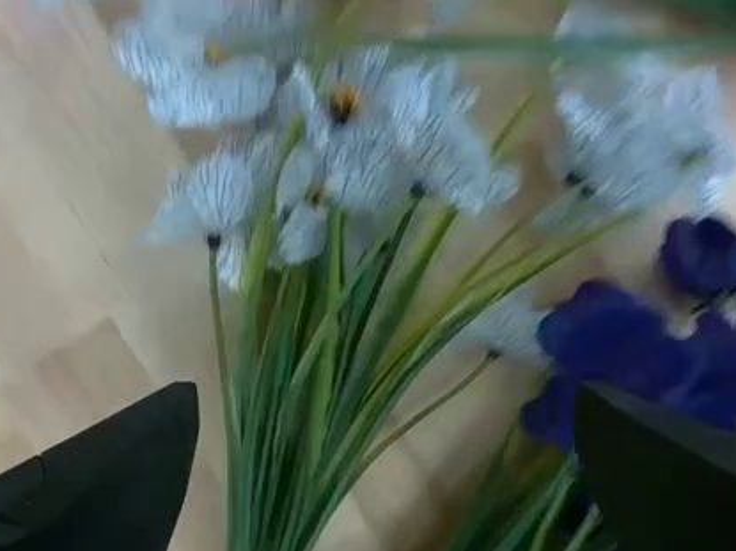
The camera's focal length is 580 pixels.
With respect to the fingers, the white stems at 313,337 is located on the left.
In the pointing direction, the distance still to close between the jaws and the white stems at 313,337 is 40 millimeters.
